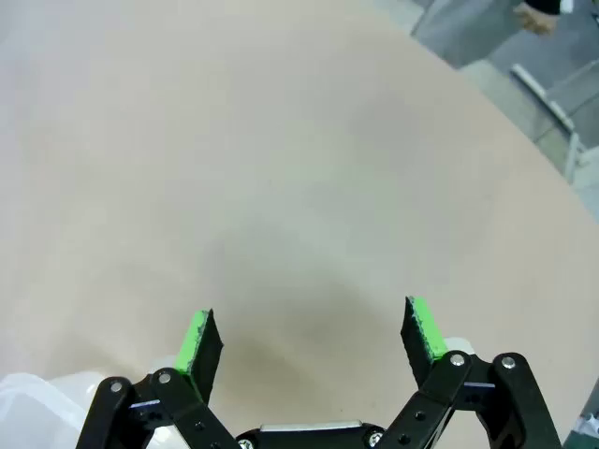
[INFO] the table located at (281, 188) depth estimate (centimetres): 25.1
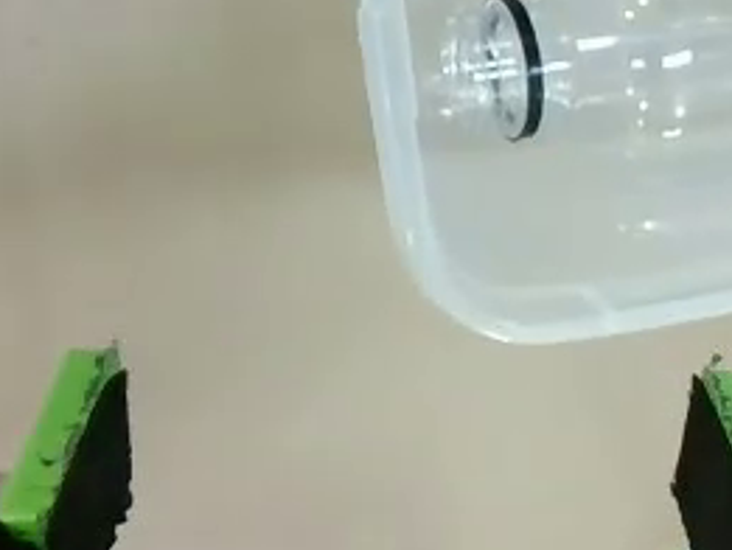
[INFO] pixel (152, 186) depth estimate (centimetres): 42.1
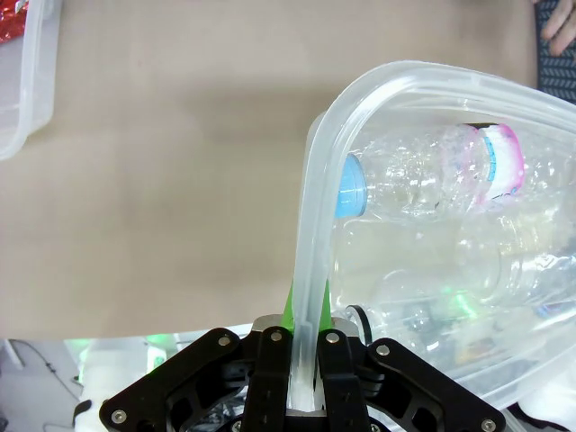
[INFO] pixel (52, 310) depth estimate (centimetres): 35.5
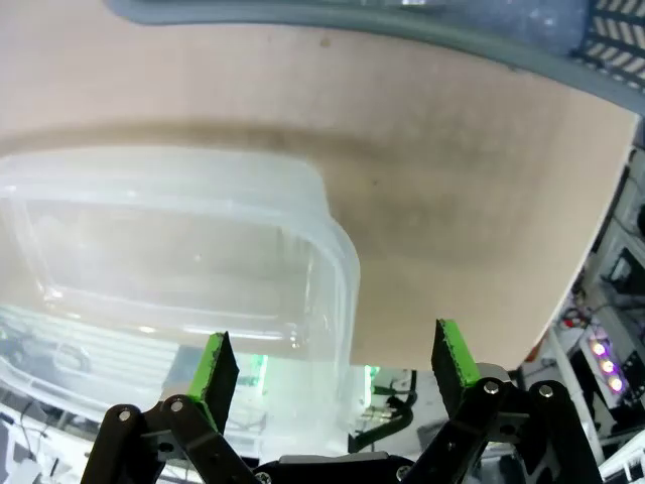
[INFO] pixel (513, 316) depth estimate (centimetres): 28.2
